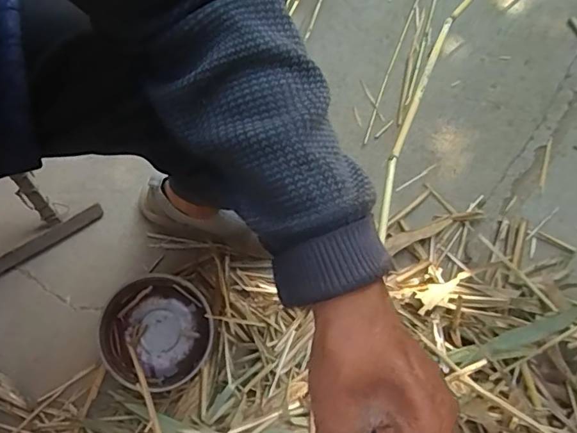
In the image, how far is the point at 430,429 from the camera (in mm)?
253

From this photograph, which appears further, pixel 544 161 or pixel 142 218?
pixel 544 161

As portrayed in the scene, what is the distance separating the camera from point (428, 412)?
0.256 meters

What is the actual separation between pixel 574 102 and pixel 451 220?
34.6 centimetres

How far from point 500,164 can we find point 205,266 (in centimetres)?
54.9

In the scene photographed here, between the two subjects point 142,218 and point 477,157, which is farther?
point 477,157

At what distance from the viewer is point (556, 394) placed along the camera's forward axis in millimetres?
763

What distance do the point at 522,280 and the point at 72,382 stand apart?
711mm

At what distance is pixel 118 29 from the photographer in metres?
0.288

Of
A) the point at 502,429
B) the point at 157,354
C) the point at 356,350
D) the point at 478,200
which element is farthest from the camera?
the point at 478,200

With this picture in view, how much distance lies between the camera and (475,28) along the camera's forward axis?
1006mm

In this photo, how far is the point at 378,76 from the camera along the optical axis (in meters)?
0.952

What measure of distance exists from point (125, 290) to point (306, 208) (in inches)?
21.85

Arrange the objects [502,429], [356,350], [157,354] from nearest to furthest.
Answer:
[356,350], [502,429], [157,354]

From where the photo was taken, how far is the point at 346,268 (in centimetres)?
26.8

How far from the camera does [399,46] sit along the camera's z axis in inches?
38.30

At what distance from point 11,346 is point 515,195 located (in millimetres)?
868

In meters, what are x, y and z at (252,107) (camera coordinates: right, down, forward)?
(-0.021, -0.062, 0.286)

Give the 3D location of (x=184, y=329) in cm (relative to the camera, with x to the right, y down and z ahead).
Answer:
(-16.3, 17.6, 77.5)

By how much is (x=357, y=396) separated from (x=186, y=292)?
1.785 feet

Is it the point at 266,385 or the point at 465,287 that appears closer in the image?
the point at 266,385

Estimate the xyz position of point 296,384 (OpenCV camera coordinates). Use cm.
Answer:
(1.1, 23.5, 70.5)

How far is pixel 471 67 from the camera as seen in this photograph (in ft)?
3.189
